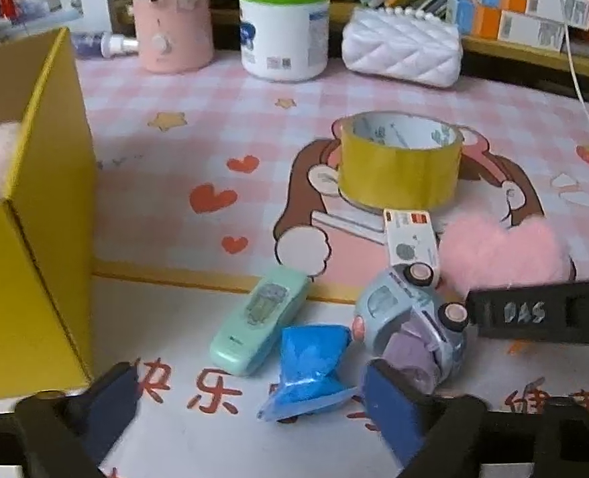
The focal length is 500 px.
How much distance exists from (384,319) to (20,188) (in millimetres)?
169

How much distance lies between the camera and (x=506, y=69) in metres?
0.556

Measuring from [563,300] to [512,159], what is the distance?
31.2 centimetres

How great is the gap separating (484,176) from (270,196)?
0.178 metres

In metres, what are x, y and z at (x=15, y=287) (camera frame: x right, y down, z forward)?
(-0.110, 0.019, 0.176)

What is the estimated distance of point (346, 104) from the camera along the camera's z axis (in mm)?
472

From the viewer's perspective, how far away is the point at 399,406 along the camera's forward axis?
0.107 metres

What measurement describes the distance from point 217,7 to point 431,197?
409 mm

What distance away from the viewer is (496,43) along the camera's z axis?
0.540m

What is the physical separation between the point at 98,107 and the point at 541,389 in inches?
17.63

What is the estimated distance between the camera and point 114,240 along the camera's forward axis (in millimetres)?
316

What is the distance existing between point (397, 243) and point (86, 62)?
46.3 centimetres

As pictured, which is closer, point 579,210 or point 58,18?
point 579,210

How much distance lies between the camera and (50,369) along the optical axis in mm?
214

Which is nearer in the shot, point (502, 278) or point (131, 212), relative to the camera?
point (502, 278)

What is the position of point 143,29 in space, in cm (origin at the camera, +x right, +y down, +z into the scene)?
(-15.9, -22.9, 49.1)

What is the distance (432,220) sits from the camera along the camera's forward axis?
34.4cm

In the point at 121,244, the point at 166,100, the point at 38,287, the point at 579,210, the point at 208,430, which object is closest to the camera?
the point at 38,287

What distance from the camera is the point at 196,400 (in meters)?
0.232

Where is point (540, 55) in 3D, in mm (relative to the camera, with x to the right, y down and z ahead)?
(303, -223, 529)

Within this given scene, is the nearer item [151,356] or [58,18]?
[151,356]

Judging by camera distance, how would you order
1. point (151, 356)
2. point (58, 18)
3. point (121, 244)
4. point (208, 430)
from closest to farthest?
point (208, 430), point (151, 356), point (121, 244), point (58, 18)

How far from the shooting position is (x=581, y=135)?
46.1cm
